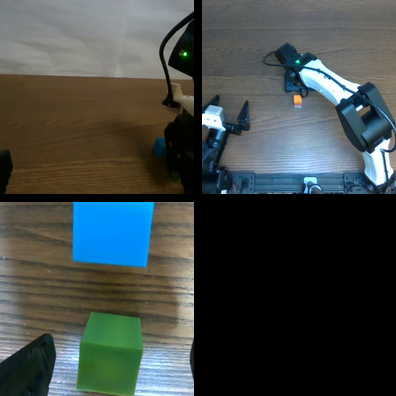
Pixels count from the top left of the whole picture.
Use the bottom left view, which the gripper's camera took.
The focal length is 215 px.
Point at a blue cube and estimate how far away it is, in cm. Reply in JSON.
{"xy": [112, 224], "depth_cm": 7.3}
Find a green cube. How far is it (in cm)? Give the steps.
Location: (111, 355)
Endpoints: (79, 350), (141, 358)
Size in pixels = √((141 − 79)² + (358 − 350)²) = 63 px
Actual size ≈ 2.6 cm
Depth = focal length × actual size ÷ size in pixels = 215 × 2.6 ÷ 63 = 8.9 cm
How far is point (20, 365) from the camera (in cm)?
6.6
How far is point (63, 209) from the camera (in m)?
0.094
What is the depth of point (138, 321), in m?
0.106
